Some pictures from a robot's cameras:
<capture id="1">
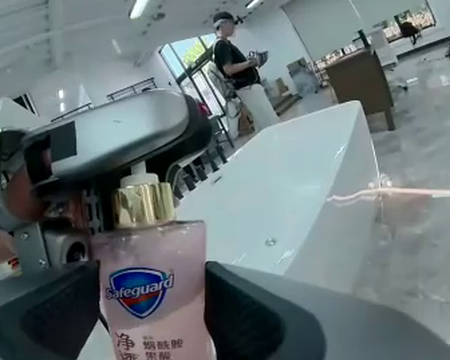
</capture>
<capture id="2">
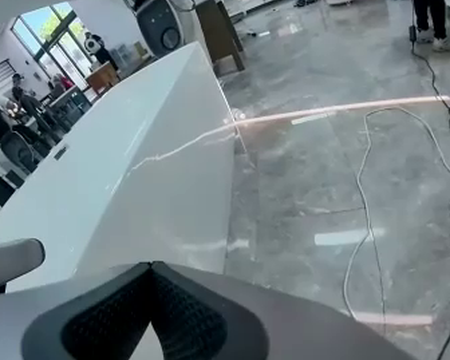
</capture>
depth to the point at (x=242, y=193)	0.94 m.
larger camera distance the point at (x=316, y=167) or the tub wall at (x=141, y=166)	The point at (x=316, y=167).
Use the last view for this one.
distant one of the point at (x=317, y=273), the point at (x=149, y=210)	The point at (x=317, y=273).
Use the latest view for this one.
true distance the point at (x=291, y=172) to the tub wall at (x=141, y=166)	0.73 m.
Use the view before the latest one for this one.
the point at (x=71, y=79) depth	2.44 m.
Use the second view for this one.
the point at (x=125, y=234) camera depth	0.30 m.
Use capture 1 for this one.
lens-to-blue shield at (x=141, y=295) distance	0.08 m.
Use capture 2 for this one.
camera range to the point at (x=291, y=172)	0.93 m.
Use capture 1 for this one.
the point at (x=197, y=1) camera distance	3.15 m.
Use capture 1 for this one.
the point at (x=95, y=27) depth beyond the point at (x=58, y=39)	0.50 m.
